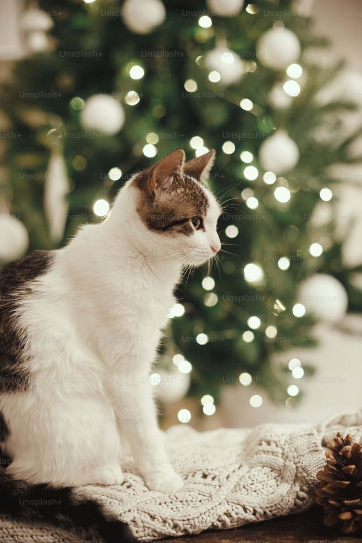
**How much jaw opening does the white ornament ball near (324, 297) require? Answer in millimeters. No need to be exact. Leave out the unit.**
80

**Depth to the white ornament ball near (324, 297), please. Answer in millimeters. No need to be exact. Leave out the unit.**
831

